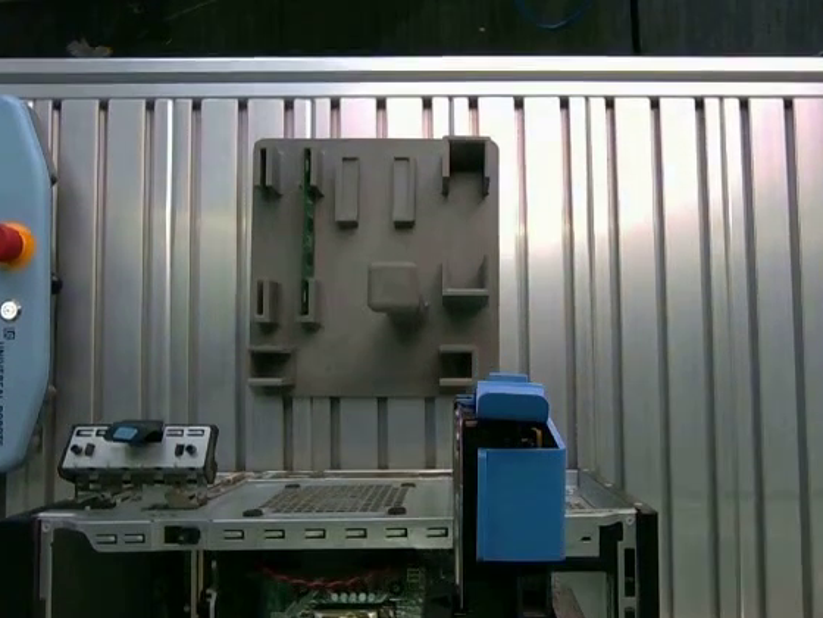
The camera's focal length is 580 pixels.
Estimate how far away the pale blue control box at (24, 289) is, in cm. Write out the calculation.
Actual size ≈ 27.6 cm
Edge pixels: (24, 103), (24, 459)
Size in pixels = 459 - 103 = 356 px
Distance from the camera = focal length · actual size / size in pixels = 580 · 27.6 / 356 = 45.0 cm
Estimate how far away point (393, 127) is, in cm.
49.4
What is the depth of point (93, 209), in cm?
48.6
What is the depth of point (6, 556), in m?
0.307
